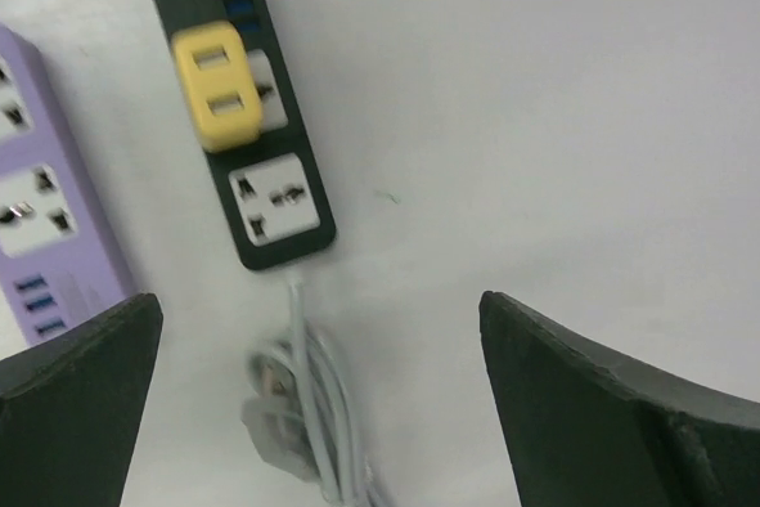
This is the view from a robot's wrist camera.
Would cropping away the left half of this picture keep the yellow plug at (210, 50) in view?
No.
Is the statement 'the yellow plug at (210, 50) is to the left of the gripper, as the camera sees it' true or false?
True.
